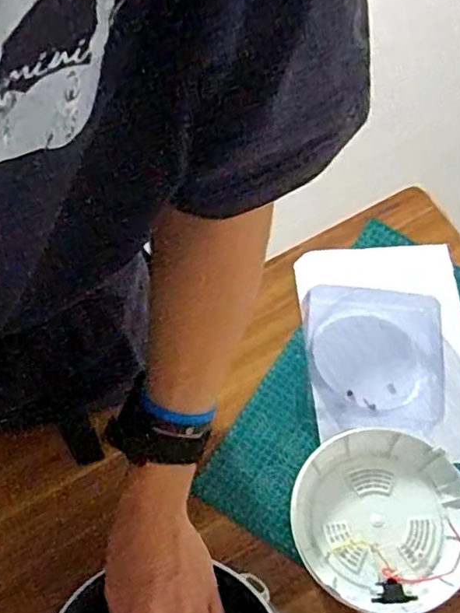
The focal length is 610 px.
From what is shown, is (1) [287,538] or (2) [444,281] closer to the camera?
(1) [287,538]

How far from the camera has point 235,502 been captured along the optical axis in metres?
0.702

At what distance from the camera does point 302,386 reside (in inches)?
30.53

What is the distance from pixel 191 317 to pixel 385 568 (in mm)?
418

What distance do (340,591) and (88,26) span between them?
603mm

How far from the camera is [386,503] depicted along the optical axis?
2.320ft

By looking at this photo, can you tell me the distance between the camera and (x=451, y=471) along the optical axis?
0.716 m

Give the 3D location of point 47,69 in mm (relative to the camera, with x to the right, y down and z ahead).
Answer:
(-69, -87, 238)

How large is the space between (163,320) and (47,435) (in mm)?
364

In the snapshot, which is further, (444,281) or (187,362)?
(444,281)

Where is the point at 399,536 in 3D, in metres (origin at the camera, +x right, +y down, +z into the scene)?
(0.195, 0.265, 0.686)

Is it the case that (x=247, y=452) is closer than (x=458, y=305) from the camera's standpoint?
Yes

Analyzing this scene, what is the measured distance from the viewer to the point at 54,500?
694mm

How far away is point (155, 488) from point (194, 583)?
0.269ft

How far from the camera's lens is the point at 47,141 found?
268mm

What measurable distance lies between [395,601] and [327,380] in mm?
273

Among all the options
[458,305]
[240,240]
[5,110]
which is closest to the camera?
[5,110]

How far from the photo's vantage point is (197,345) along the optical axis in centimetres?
43.5

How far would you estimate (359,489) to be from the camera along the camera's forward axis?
71.4 centimetres

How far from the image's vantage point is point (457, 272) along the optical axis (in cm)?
87.6

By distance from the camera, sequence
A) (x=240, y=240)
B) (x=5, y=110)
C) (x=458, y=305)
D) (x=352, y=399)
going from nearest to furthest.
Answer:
(x=5, y=110)
(x=240, y=240)
(x=352, y=399)
(x=458, y=305)

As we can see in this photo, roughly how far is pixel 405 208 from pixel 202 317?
587 millimetres

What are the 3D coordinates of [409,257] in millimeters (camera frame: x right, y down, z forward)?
(243, -62, 876)
